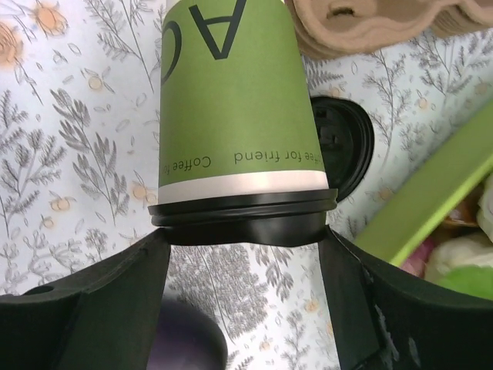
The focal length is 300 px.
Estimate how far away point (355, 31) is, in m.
0.185
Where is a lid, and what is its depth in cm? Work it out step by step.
Pixel: (344, 127)
Edges: (338, 98), (357, 186)
Size in the image = √((357 - 338)² + (186 - 98)²) = 90 px
Physical size ≈ 7.8 cm
Depth = focal length · physical size / size in the image = 300 · 7.8 / 90 = 26.0 cm
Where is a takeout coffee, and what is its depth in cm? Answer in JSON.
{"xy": [243, 179], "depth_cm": 11.0}
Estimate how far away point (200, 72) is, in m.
0.119
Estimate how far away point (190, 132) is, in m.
0.117
